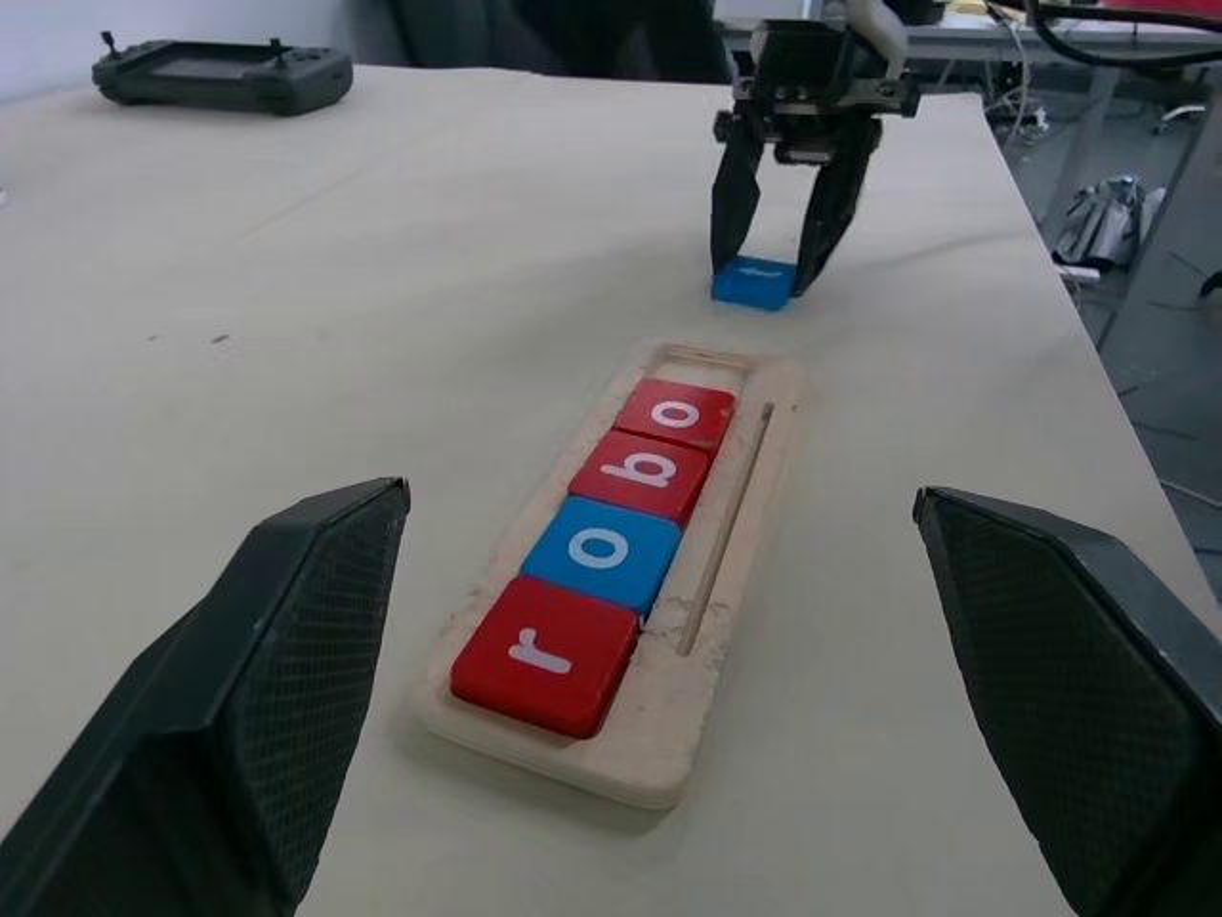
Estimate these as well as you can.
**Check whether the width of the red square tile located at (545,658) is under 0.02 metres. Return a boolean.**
False

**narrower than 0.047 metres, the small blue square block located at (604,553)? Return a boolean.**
True

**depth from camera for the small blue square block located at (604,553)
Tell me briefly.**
Looks like 0.191 metres.

